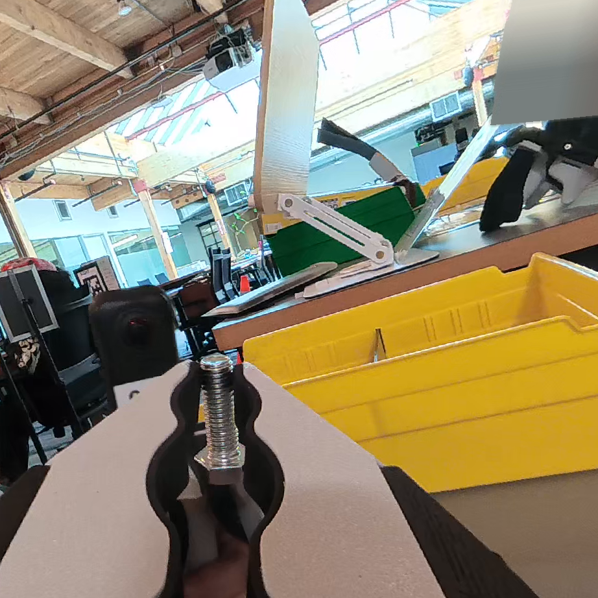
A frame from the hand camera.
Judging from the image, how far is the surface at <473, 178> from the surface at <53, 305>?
About 186 cm.
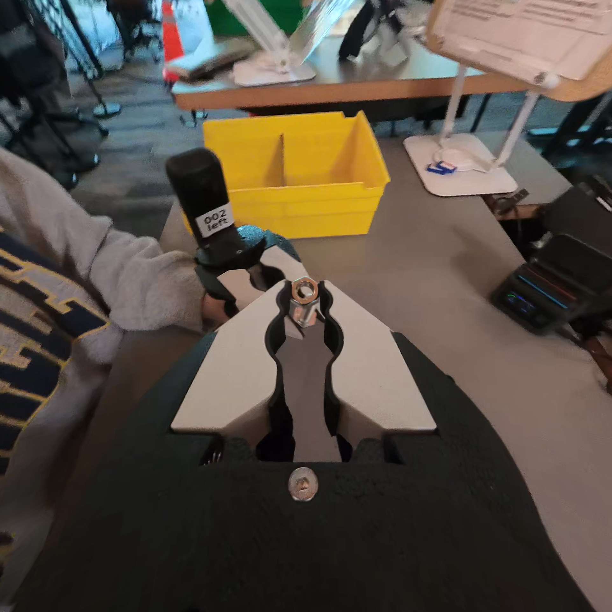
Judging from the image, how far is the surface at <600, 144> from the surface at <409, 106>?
About 224 cm.
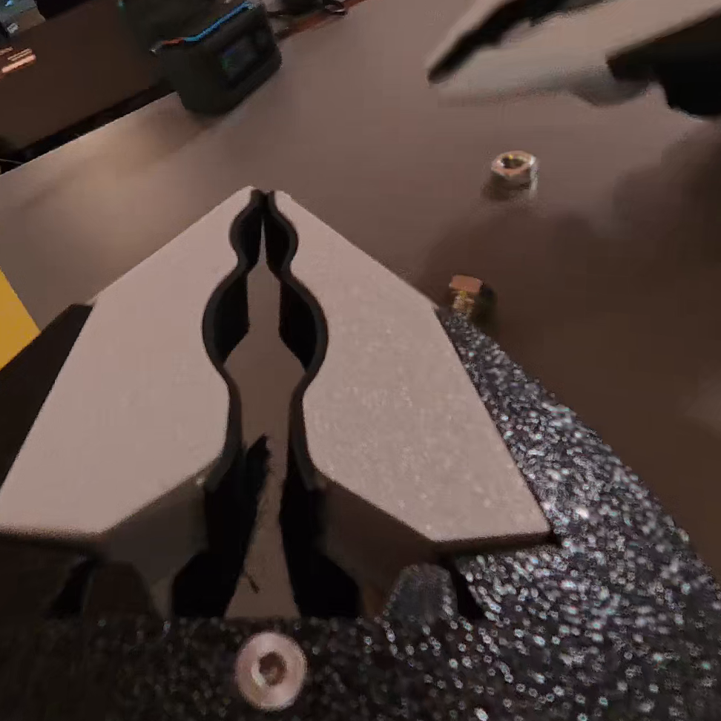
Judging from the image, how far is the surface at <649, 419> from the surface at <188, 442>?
About 15 cm.
